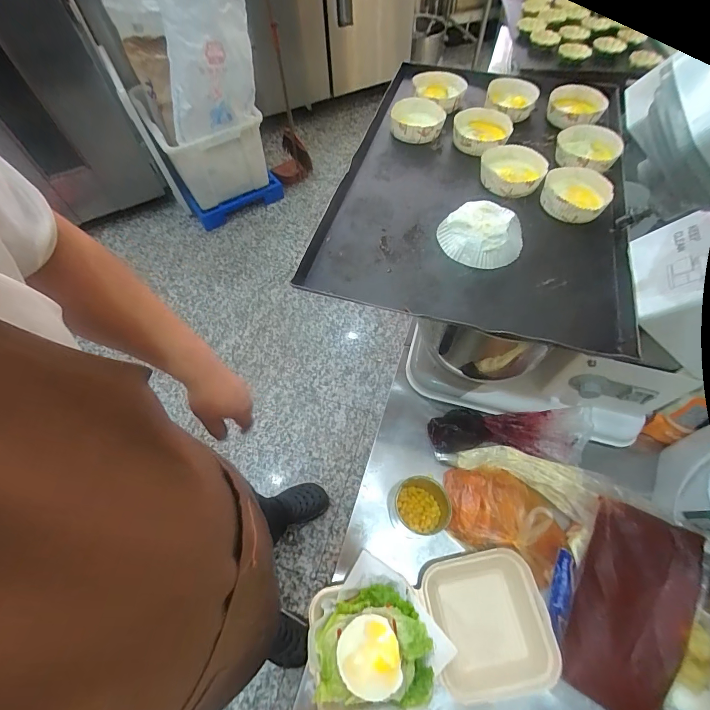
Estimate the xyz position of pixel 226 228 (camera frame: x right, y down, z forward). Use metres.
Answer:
(-0.716, -0.705, 2.051)

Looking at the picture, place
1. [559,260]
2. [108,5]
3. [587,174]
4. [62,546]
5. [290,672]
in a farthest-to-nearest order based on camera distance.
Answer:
[108,5], [290,672], [587,174], [559,260], [62,546]

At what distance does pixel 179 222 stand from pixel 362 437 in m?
1.642

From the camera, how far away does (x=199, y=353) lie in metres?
0.470

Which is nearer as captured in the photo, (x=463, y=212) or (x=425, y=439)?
(x=463, y=212)

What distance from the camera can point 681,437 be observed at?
23.57 inches

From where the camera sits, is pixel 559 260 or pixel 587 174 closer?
pixel 559 260

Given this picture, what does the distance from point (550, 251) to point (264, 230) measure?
181.8 centimetres

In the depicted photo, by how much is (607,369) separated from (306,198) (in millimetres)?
1979

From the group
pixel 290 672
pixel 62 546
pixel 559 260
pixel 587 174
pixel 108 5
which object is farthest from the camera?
pixel 108 5

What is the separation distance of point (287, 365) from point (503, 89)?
121.3cm

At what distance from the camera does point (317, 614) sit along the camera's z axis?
0.489 meters

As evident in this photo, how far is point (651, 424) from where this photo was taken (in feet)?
2.026

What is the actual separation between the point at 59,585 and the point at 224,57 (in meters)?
1.894

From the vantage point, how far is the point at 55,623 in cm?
17.6

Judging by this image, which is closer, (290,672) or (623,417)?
(623,417)

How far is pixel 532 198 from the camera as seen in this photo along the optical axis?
56.7cm

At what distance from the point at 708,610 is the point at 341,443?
110.0cm

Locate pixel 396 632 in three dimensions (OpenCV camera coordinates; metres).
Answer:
(0.052, 0.350, 0.463)

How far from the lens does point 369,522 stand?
588 mm

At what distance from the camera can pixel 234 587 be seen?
13.17 inches

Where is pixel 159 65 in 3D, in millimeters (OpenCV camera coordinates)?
(-867, -1285, 1635)

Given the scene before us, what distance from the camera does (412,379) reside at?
2.231 feet
